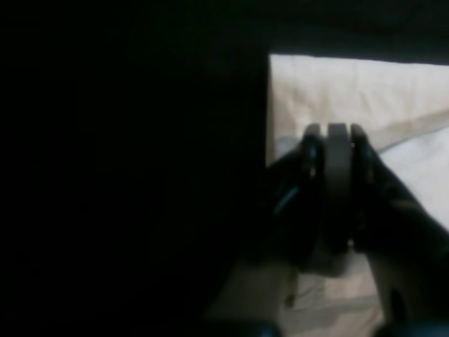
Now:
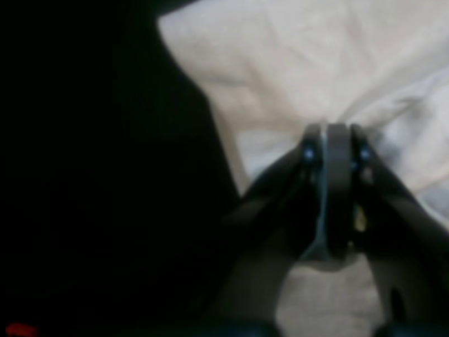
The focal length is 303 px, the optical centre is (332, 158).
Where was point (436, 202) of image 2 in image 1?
hidden
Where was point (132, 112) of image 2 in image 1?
[171, 158]
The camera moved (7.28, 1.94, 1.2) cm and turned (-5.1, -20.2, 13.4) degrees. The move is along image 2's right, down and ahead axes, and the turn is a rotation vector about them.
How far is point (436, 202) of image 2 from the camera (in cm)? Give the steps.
In image 1: hidden, so can't triangulate
Depth: about 11.5 cm
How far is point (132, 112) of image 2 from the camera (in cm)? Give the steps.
In image 1: (171, 158)
Lens distortion: small
Corrected for the turn = (171, 158) rotated by (5.1, 20.2, -13.4) degrees = (291, 154)
Disparity in x = 291 - 132 = 159 px
Pixels from centre = 291 - 332 = -41 px
Depth = (focal length * move right - pixels from centre * move ahead) / disparity = (303 * 7.28 - (-41) * 1.2) / 159 = (2205.84 - (-49.2)) / 159 = 2255.04 / 159 = 14.2 cm
